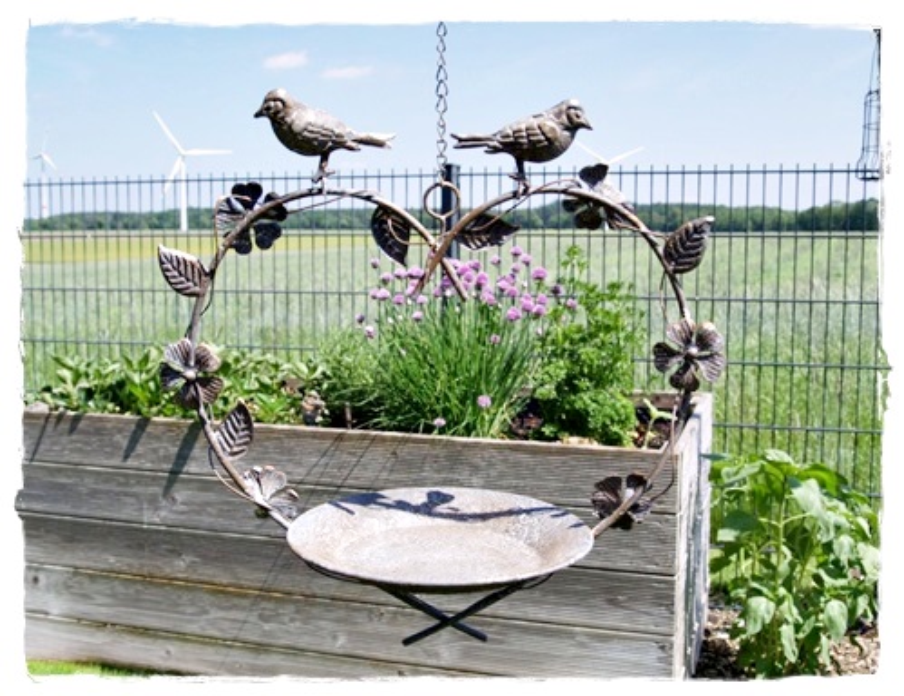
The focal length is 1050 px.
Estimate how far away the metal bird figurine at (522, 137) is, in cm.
168.9
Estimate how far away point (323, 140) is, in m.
1.732
